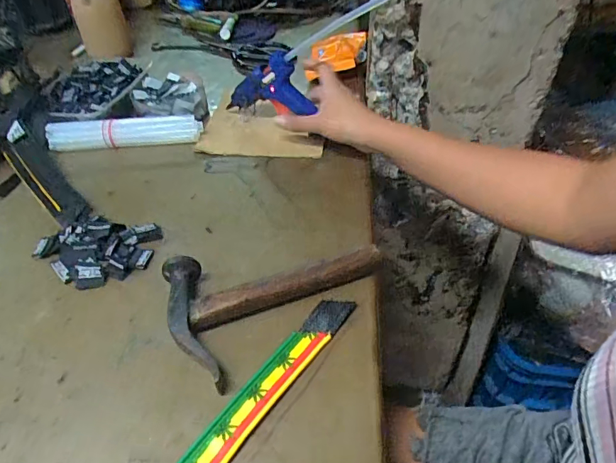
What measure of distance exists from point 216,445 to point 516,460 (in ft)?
0.893

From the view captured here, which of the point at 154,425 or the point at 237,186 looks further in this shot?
the point at 237,186

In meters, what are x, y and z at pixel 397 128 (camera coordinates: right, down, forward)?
(0.094, -0.108, 0.467)

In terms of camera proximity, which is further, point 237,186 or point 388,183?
point 388,183

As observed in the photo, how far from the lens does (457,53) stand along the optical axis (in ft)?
1.630

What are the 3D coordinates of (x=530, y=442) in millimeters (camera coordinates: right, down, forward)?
(202, 192, 406)

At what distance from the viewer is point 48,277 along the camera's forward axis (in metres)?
0.416

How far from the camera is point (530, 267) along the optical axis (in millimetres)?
710

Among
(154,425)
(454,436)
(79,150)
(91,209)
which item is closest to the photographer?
(154,425)

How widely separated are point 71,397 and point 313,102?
1.367 ft

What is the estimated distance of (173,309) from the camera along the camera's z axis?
35.2 centimetres

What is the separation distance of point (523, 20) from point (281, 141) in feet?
0.975

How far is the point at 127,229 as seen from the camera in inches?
17.76

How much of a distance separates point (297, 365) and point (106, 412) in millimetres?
141

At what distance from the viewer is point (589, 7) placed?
1.525 feet

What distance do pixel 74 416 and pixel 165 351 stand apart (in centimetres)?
7.6

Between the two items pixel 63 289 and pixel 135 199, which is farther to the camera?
pixel 135 199

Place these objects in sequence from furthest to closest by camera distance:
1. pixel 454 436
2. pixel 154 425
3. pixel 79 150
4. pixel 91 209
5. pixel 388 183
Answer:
pixel 388 183 → pixel 79 150 → pixel 91 209 → pixel 454 436 → pixel 154 425

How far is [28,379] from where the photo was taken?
0.338m

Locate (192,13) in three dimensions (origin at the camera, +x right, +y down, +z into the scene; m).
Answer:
(-0.239, -0.451, 0.922)

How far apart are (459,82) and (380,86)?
0.394 ft

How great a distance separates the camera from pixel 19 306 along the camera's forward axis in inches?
15.64

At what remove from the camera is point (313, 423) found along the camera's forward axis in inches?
12.18
